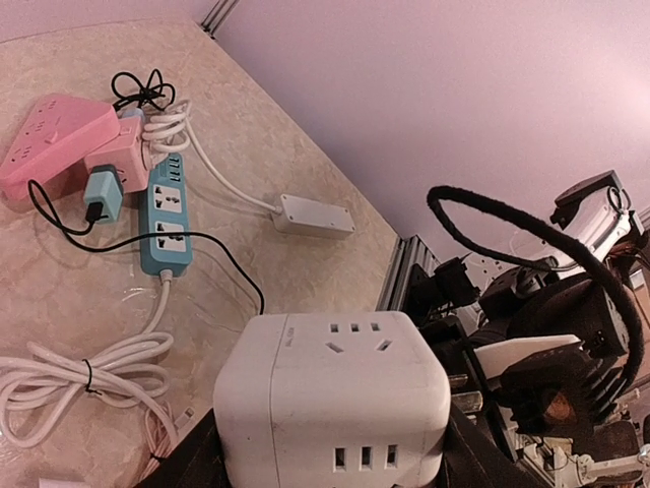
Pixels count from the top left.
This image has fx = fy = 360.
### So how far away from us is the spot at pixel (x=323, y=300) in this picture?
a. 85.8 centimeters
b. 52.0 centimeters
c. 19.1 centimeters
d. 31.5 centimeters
b

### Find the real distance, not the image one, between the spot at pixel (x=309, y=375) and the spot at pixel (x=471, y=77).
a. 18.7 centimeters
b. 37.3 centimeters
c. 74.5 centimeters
c

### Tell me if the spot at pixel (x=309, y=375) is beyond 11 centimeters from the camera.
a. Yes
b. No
b

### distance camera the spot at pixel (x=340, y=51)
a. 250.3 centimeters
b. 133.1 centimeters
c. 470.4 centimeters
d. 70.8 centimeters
d

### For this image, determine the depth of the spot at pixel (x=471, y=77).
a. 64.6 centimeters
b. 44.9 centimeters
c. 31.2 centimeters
a

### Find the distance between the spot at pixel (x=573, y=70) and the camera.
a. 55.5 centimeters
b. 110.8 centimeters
a

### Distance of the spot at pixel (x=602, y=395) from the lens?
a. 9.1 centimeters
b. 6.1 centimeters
a

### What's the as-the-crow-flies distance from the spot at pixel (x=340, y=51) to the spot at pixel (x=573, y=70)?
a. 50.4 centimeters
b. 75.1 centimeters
a

